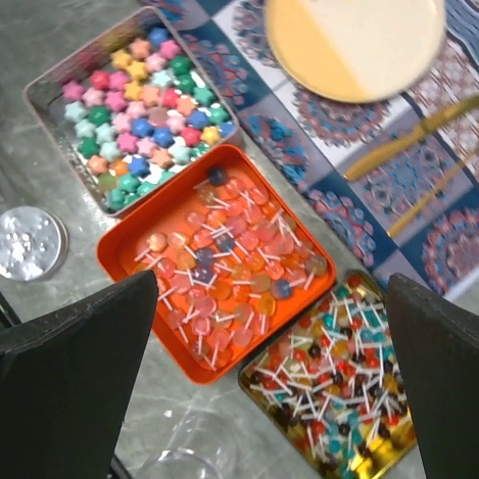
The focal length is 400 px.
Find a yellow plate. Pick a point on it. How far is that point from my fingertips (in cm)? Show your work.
Where the fingertips would meet: pixel (268, 281), depth ≈ 14.9 cm
Yellow plate: pixel (354, 45), depth ≈ 46.5 cm
Ahead = object depth − fingertip depth = 46.5 − 14.9 = 31.6 cm
Right of the fingertips ≈ 9.0 cm
Down from the fingertips ≈ -23.6 cm
Total distance = √(ahead² + right² + down²) = √(31.6² + 9.0² + (-23.6)²) = 40.5 cm
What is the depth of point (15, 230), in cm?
44.9
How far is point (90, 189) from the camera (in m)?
0.429
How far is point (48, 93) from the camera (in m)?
0.444
